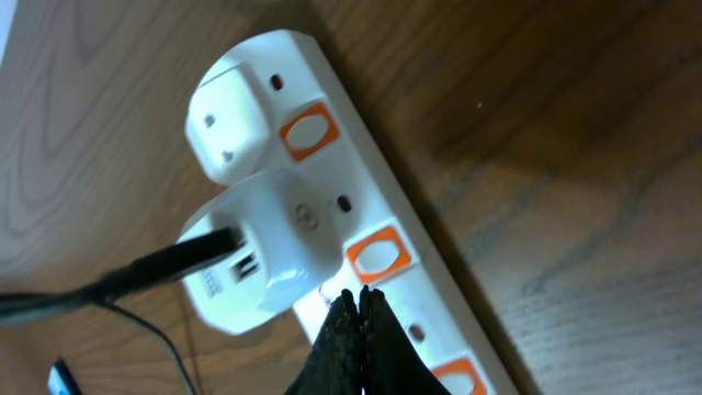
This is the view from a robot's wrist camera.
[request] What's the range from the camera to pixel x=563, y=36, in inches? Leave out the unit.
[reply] 4.3
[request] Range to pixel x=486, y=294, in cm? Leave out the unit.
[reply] 14.0
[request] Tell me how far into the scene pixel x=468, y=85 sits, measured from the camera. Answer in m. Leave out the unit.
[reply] 0.128
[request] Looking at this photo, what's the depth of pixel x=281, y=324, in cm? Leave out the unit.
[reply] 20.8
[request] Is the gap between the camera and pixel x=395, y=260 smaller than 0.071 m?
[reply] no
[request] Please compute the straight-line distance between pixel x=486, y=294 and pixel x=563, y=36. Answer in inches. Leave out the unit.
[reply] 3.7
